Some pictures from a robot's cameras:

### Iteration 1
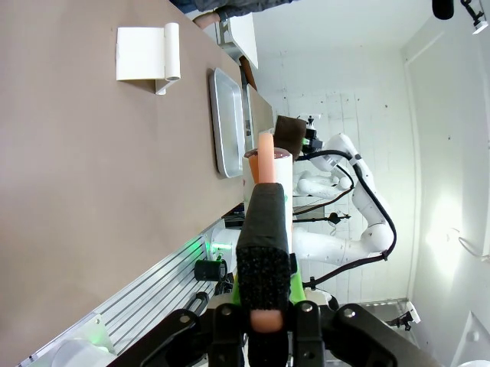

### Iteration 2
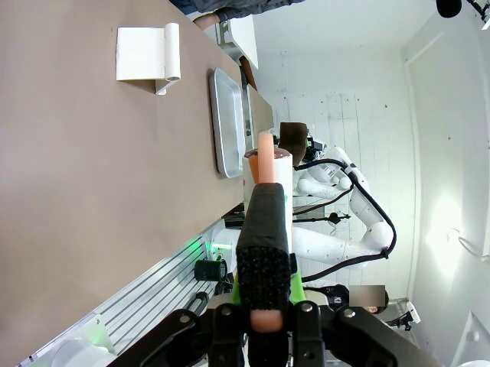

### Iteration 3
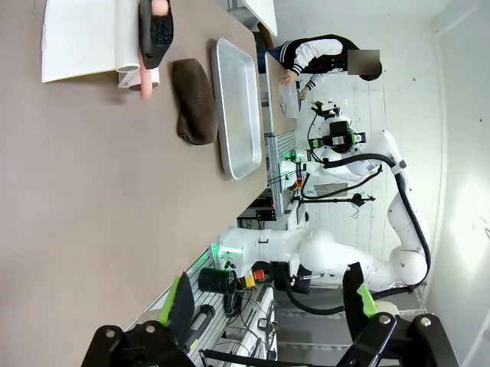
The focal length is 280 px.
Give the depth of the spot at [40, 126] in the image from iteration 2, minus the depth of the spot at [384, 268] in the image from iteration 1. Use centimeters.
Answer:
-350
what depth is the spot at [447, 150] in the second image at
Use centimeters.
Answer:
243
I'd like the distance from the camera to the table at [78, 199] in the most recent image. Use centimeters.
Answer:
28
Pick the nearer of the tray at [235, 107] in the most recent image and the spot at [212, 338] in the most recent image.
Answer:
tray at [235, 107] in the most recent image
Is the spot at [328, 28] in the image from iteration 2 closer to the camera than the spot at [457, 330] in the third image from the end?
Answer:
no
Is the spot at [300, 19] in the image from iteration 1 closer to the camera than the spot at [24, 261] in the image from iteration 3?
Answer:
no
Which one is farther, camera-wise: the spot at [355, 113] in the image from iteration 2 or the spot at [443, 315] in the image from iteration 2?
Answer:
spot at [355, 113] in the image from iteration 2
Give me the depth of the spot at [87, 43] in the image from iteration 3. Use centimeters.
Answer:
23
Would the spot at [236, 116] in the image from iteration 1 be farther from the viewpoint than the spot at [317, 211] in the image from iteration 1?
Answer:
no
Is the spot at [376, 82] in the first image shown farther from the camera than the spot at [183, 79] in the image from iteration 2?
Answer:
yes
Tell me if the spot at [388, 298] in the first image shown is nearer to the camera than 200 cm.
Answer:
no
